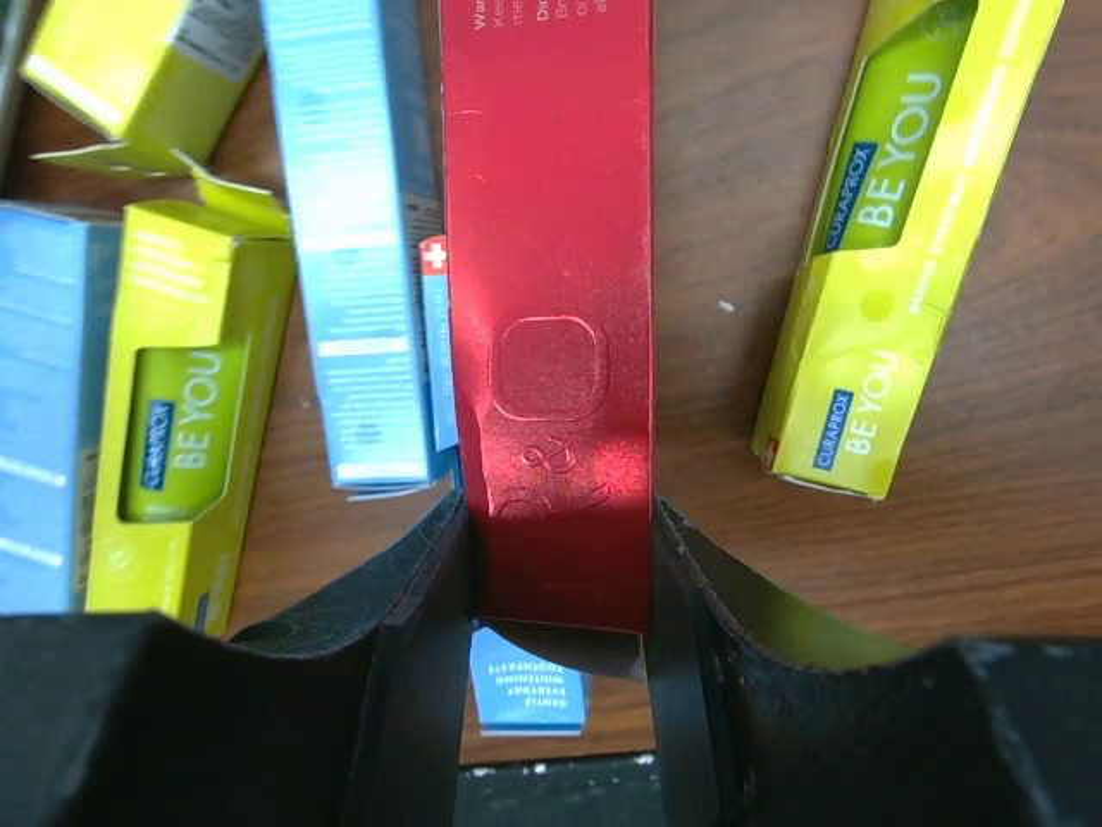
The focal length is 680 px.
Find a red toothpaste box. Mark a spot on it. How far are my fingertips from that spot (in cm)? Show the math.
Where the fingertips would meet: at (558, 506), depth ≈ 14.9 cm
Red toothpaste box: at (551, 293), depth ≈ 12.1 cm
Forward = object depth - fingertip depth = 12.1 - 14.9 = -2.8 cm
Right of the fingertips ≈ -0.1 cm
Down from the fingertips ≈ -4.1 cm
Total distance = √(forward² + right² + down²) = √((-2.8)² + (-0.1)² + (-4.1)²) = 5.0 cm
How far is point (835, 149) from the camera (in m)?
0.195
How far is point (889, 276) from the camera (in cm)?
17.5
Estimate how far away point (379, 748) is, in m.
0.065
